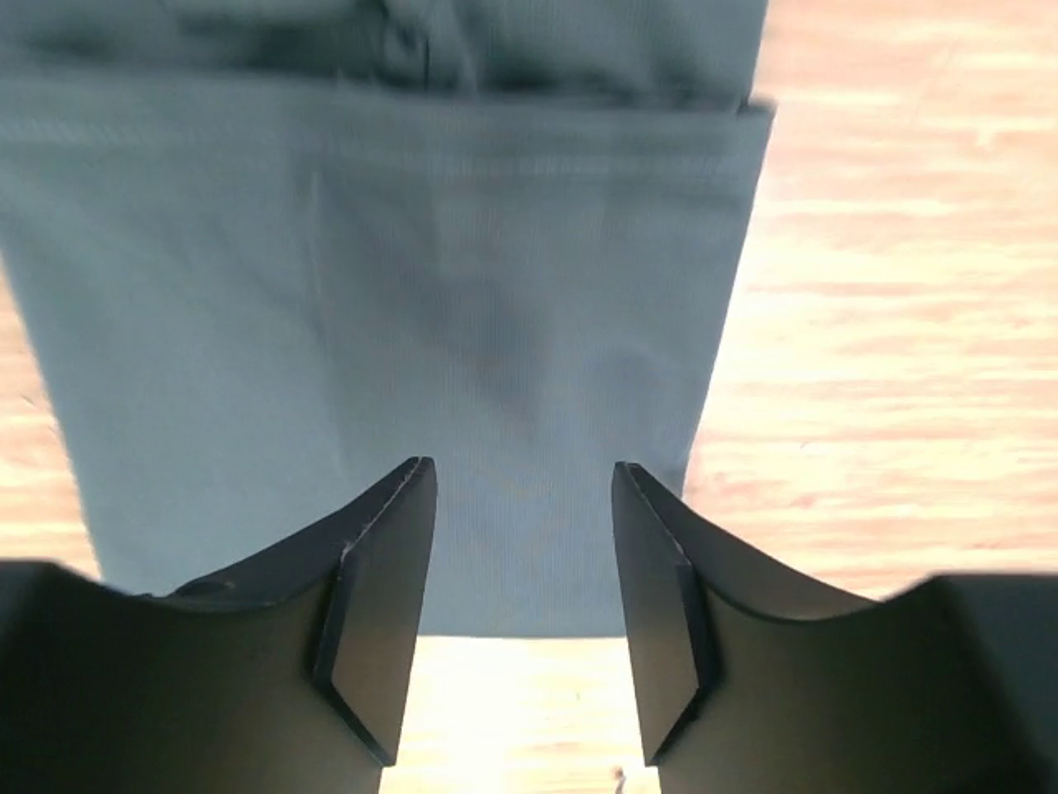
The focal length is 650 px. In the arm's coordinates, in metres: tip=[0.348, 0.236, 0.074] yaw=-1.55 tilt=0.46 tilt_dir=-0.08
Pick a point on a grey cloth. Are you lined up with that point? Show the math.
Grey cloth: pixel (324, 240)
Going straight down, the gripper lands at: (513, 377)
Gap right in the picture ≈ -0.053 m
Gap up in the picture ≈ 0.043 m
Picture right, in the arm's axes = (cos(yaw), sin(yaw)) = (cos(-1.55), sin(-1.55)) = (0.021, -1.000)
Picture up, in the arm's axes = (-sin(yaw), cos(yaw)) = (1.000, 0.021)
Move = gap right · picture right + gap up · picture up = -0.053 · (0.021, -1.000) + 0.043 · (1.000, 0.021) = (0.042, 0.054) m
Target = tip + move = (0.348, 0.236) + (0.042, 0.054) = (0.390, 0.290) m
Length of the move = √(0.042² + 0.054²) = 0.068 m
Lined up (within 0.02 m)? 0.068 ≥ 0.02, so no
